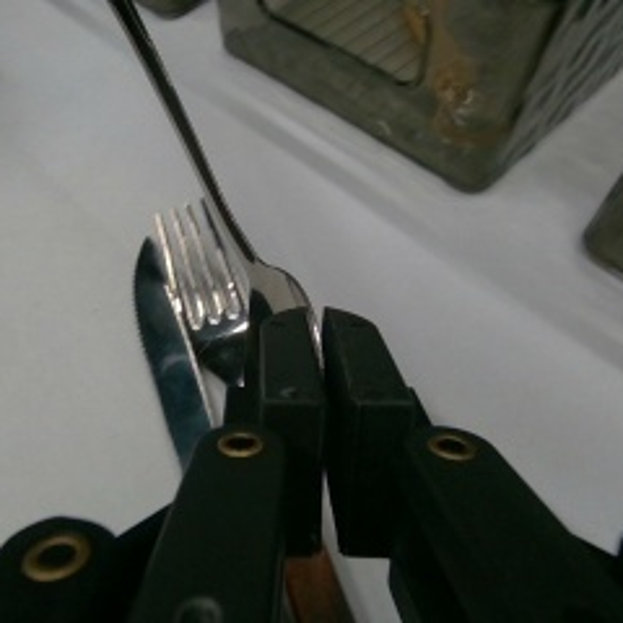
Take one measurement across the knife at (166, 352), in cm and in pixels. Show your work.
Actual span: about 1.4 cm
Opposite edges: (149, 358), (189, 346)
Apparent span = sqrt((189 - 149)^2 + (358 - 346)^2) = 42 px
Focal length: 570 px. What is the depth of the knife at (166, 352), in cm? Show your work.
Distance from the camera = focal length * actual span / apparent span = 570 * 1.4 / 42 = 19.0 cm
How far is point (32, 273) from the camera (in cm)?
21.1
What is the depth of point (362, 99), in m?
0.224
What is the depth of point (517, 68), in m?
0.170
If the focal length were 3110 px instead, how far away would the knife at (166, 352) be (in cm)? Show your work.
Distance from the camera = focal length * actual span / apparent span = 3110 * 1.4 / 42 = 103.7 cm
